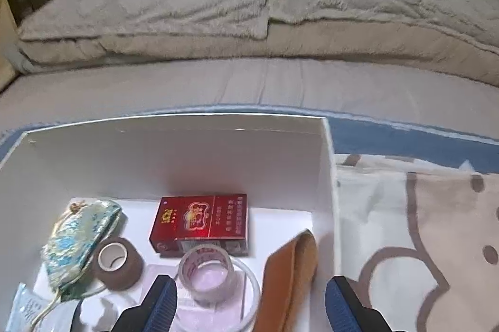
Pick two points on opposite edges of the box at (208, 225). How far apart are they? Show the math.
True size ≈ 8.7 cm
Opposite edges: (152, 226), (246, 225)
Size in pixels = sqrt((246 - 152)^2 + (226 - 225)^2) = 94 px
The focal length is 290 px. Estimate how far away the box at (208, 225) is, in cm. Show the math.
Depth = focal length * true size / size in pixels = 290 * 8.7 / 94 = 26.8 cm
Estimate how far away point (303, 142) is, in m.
0.219
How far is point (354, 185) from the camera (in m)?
0.283
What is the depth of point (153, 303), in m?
0.092
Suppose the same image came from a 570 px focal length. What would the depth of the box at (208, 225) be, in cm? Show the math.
Depth = focal length * true size / size in pixels = 570 * 8.7 / 94 = 52.8 cm
